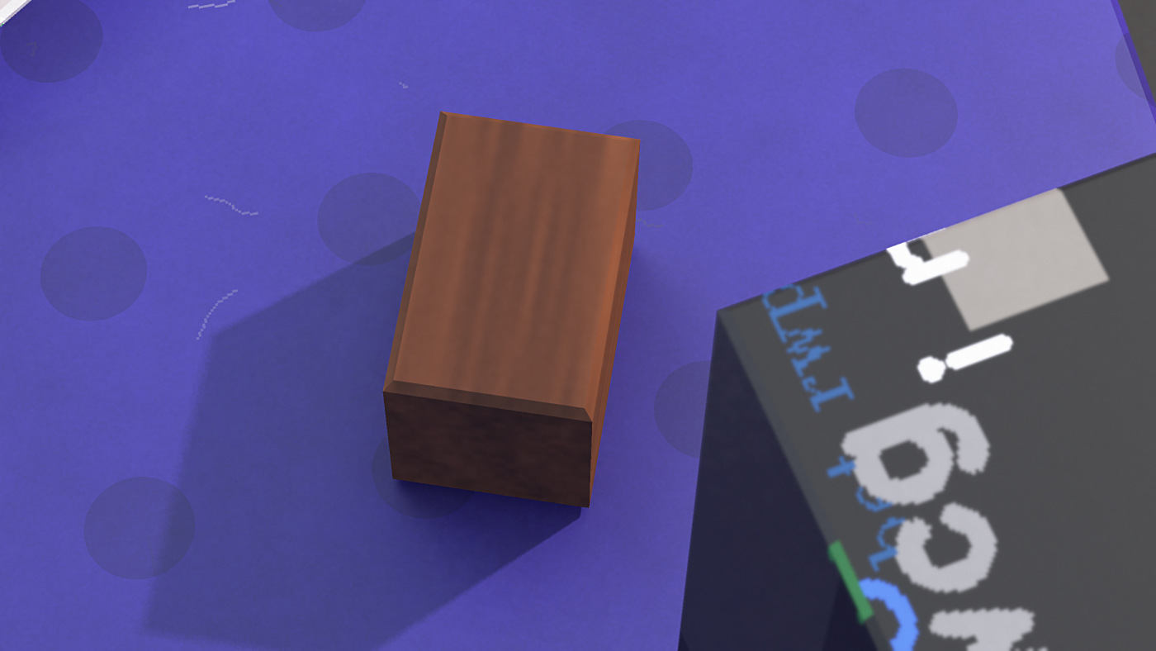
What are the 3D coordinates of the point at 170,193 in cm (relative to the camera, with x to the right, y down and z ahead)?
(-7.1, -2.3, 52.3)

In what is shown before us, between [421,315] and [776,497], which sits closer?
[776,497]

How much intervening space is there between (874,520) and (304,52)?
11.95 inches

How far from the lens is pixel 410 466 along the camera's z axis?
0.49 m

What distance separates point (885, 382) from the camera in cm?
25.4

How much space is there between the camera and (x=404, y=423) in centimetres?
47.6

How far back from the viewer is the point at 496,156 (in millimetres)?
484

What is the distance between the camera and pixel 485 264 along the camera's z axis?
47.5 centimetres

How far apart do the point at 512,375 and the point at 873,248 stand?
0.08 m

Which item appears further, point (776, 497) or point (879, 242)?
point (879, 242)

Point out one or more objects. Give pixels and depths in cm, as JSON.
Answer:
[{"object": "block", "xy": [512, 309], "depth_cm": 47.2}]

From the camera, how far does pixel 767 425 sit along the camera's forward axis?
0.26 m

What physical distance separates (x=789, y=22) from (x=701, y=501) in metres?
0.26

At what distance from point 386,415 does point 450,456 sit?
0.63 inches

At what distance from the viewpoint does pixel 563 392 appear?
465 millimetres

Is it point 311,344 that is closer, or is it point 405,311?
point 405,311

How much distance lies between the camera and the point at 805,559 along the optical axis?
10.17 inches

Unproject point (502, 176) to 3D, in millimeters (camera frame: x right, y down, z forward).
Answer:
(-12, -24, 482)
